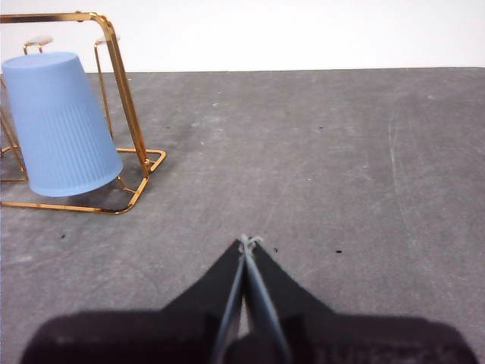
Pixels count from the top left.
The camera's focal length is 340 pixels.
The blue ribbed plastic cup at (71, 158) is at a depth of 28.7cm.
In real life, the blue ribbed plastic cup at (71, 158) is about 11.8cm long.
